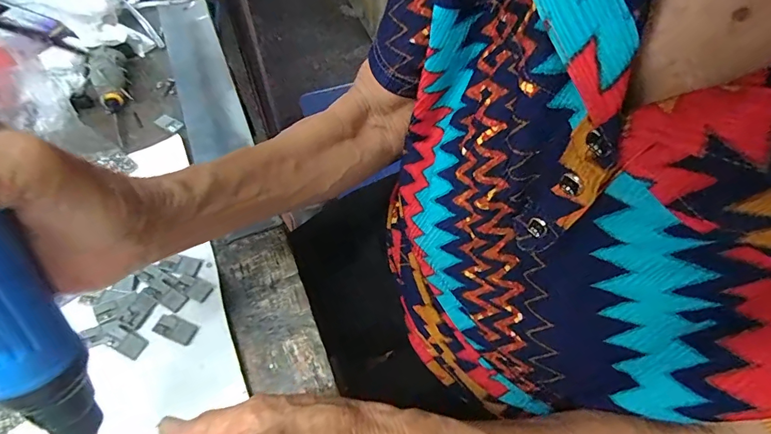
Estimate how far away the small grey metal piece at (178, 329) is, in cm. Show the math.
Opposite edges: (158, 319), (194, 337)
Real span ~ 2.6 cm
Span in the image = sqrt((194 - 158)**2 + (337 - 319)**2) = 40 px
Focal length ~ 410 px
Depth = focal length * real span / span in the image = 410 * 2.6 / 40 = 26.6 cm
